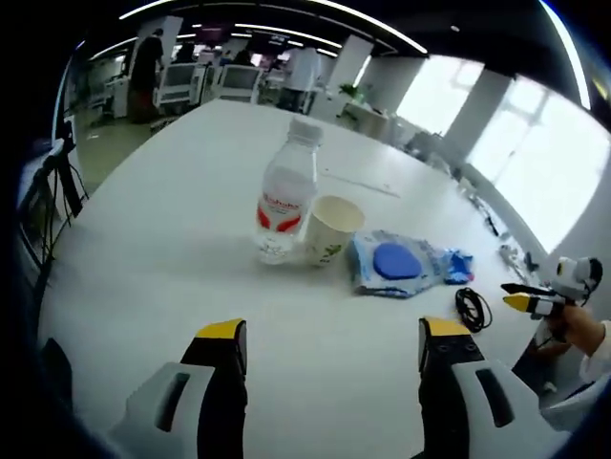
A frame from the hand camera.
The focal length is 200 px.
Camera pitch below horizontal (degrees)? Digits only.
42
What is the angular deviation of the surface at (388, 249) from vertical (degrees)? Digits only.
88
